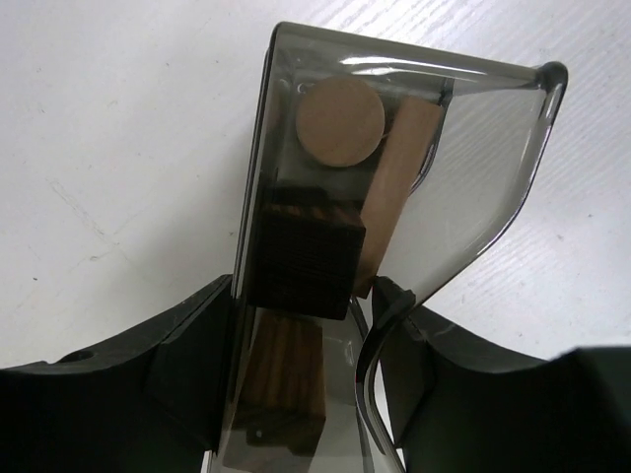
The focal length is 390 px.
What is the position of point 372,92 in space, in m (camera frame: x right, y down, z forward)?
(0.017, -0.046, 0.119)

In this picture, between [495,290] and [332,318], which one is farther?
[495,290]

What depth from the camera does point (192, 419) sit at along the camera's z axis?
0.315 ft

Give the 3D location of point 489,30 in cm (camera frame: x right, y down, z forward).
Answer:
(6.7, -8.3, 14.9)

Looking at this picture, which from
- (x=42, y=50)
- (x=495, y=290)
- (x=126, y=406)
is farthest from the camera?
(x=495, y=290)

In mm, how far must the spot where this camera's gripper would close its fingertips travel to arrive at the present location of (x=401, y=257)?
50

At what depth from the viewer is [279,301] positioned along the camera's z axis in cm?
12.5

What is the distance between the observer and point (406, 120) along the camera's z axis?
4.78 inches

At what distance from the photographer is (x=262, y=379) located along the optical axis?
4.58 inches

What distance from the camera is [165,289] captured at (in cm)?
17.9

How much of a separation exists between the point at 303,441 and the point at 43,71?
169 mm

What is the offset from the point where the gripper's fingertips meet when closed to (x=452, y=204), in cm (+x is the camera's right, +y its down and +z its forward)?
(6.3, -3.2, 1.6)

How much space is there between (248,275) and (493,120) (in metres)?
0.116

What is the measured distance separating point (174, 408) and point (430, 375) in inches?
2.19

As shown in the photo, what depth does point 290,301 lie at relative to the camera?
0.408 ft

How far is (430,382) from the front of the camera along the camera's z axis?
0.235 feet

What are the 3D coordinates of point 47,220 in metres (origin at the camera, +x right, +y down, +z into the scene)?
(-0.119, -0.010, 0.169)

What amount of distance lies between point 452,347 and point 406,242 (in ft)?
0.314

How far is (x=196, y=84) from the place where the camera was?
0.503 ft

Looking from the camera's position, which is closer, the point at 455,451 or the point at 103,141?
the point at 455,451

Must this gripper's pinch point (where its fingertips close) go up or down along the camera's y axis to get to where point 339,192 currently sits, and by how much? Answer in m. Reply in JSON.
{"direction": "up", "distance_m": 0.033}

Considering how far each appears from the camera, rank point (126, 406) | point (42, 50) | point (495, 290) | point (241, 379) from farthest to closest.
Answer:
point (495, 290), point (42, 50), point (241, 379), point (126, 406)

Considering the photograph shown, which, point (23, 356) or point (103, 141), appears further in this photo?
point (23, 356)

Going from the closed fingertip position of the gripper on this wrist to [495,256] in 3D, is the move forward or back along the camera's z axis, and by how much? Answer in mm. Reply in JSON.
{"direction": "forward", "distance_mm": 27}

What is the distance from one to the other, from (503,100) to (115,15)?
156 millimetres

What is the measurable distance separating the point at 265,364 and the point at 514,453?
3.29 inches

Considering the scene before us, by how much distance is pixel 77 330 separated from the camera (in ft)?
0.605
